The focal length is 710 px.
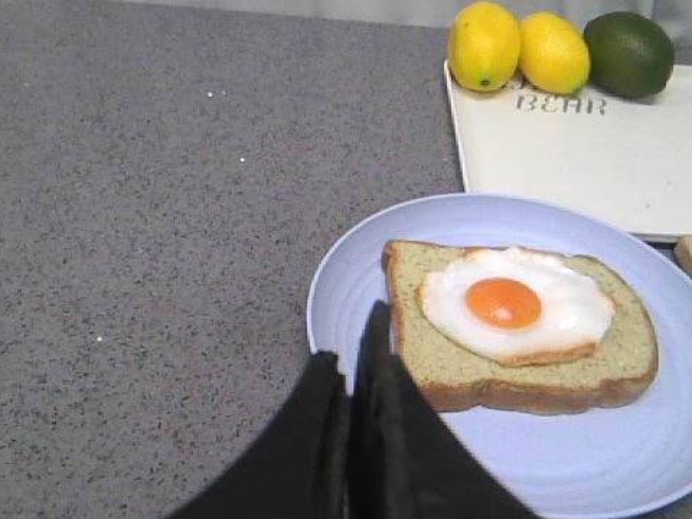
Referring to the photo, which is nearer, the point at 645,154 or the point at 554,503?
the point at 554,503

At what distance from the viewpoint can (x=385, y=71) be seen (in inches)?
25.70

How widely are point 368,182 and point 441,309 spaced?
16.5 centimetres

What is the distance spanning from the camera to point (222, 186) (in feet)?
1.65

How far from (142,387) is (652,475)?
25.3 centimetres

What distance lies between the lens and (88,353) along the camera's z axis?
1.251ft

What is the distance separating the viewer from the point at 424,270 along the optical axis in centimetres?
41.0

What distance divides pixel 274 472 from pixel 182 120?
0.52 m

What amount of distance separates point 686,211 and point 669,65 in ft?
0.55

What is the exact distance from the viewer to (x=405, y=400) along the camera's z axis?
10.2 centimetres

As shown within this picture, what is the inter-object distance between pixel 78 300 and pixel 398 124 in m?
0.29

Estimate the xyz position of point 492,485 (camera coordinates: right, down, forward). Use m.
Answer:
(0.016, 0.025, 0.080)

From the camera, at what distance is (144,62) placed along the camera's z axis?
2.087ft

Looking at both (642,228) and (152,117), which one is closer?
(642,228)

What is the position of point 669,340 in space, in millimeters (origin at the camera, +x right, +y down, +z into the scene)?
(183, 46, 400)

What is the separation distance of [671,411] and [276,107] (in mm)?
380

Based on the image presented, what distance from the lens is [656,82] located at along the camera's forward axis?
1.991 ft

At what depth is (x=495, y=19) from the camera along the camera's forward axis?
60.2 centimetres

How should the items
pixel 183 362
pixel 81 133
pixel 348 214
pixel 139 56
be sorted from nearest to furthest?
pixel 183 362
pixel 348 214
pixel 81 133
pixel 139 56

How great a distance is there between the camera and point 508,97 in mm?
624

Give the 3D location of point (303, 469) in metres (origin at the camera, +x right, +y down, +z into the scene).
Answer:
(-0.005, 0.024, 0.082)

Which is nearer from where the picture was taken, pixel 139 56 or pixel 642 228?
pixel 642 228

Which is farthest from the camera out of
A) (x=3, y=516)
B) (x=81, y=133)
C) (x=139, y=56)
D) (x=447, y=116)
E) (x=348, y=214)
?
(x=139, y=56)
